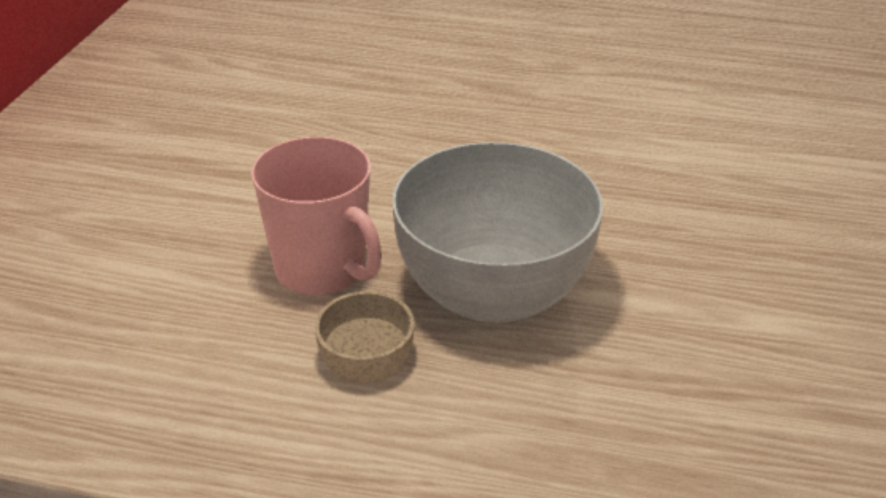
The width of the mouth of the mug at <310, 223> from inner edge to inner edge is 3.3 inches.
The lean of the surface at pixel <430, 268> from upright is 5 degrees.
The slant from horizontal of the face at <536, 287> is 83 degrees.
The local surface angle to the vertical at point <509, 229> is 40 degrees.
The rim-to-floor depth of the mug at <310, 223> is 3.4 inches.
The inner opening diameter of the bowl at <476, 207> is 5.8 inches.
